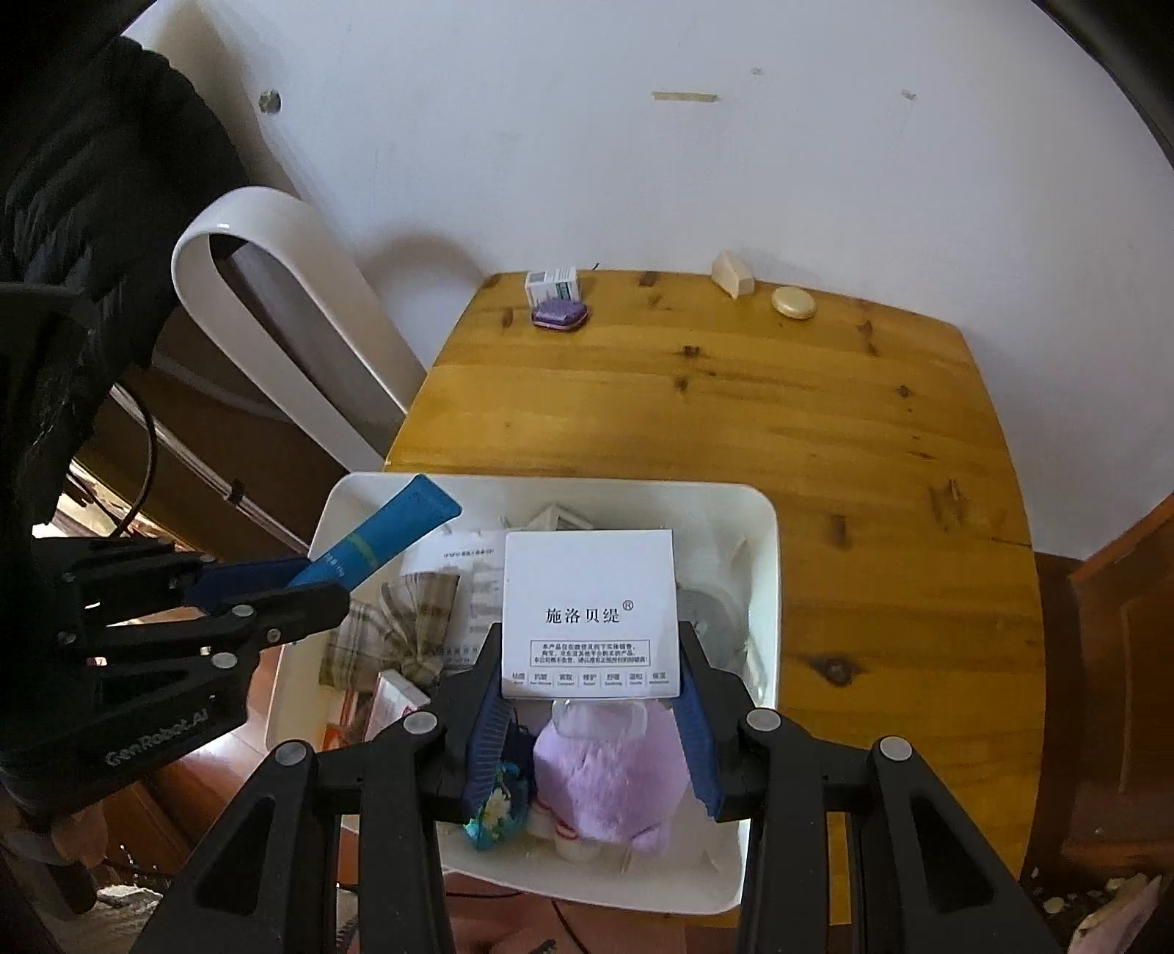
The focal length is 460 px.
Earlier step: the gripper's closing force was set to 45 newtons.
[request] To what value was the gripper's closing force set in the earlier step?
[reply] The gripper's closing force was set to 45 newtons.
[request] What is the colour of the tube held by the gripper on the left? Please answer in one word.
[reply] Blue
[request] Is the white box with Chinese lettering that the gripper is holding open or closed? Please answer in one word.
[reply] Closed
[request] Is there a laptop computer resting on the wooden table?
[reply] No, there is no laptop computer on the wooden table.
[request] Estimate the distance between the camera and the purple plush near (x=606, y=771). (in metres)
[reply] 0.207 m
